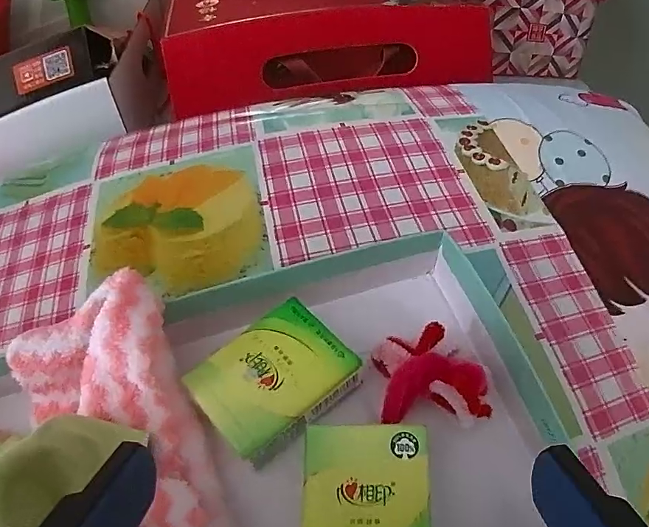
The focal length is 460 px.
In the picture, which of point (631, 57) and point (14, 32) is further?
point (631, 57)

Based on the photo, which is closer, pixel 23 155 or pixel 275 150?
pixel 275 150

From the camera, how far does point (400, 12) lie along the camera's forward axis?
0.390 meters

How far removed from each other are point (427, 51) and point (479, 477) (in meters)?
0.394

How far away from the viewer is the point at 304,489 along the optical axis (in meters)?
0.147

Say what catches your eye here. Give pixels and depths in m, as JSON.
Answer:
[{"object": "red pipe-cleaner toy", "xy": [426, 376], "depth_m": 0.173}, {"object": "shallow teal-rimmed tray", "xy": [469, 267], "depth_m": 0.199}, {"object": "pink-white towel", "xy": [124, 383], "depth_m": 0.163}, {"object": "green cloth", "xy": [1, 486], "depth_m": 0.100}]

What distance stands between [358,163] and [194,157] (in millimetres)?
112

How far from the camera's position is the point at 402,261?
0.220 m

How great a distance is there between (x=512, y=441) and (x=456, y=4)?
0.416 meters

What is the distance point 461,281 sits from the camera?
20.7cm

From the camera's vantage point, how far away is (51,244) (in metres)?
0.264

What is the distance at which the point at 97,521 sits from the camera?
0.235 ft

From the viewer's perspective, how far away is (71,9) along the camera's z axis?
1.571 feet

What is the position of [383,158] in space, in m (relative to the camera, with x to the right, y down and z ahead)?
(0.038, -0.069, 0.290)

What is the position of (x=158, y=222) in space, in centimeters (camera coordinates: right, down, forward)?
(-10.2, -2.7, 26.6)

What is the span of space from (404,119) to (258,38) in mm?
169

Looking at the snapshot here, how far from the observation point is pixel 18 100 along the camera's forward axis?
0.327m

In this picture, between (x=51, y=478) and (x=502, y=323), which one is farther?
(x=502, y=323)
